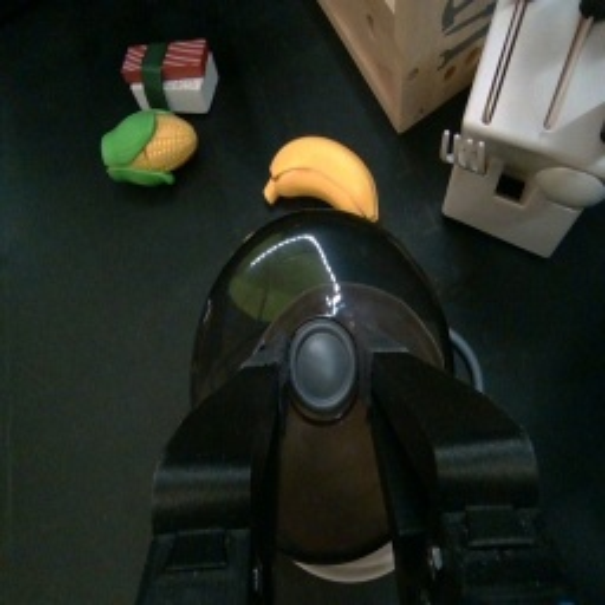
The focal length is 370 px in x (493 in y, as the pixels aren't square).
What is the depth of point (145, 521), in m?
0.284
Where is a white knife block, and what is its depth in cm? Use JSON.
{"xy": [542, 119], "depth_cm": 20.9}
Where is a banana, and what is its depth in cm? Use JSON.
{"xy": [322, 176], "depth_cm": 30.7}
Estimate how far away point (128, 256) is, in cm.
35.1
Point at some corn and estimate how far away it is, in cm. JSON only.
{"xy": [147, 147], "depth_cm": 33.3}
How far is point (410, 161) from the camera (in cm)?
32.7
